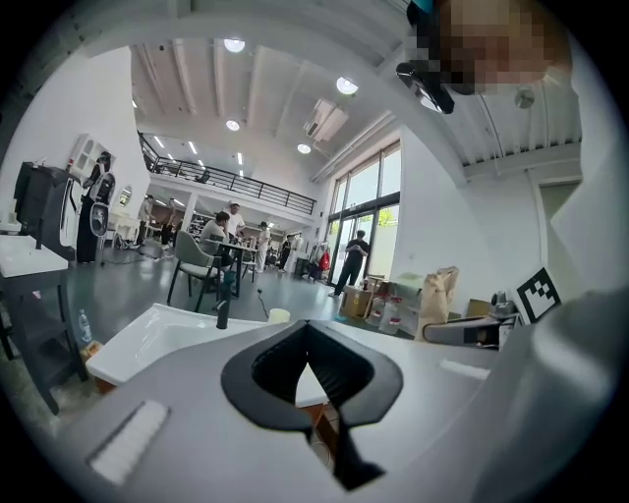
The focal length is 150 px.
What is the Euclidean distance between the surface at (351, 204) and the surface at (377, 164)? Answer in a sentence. The Euclidean distance from the surface at (351, 204) to the surface at (377, 164) measures 161 centimeters.
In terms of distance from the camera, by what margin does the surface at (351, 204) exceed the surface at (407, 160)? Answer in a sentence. The front-to-back separation from the surface at (407, 160) back to the surface at (351, 204) is 231 centimeters.
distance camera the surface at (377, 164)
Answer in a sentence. The range from the camera to the surface at (377, 164) is 415 centimeters.
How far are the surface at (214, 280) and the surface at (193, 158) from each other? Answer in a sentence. The Euclidean distance from the surface at (214, 280) to the surface at (193, 158) measures 795 centimeters.
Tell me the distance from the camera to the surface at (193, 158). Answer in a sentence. The camera depth at the surface at (193, 158) is 587 centimeters.
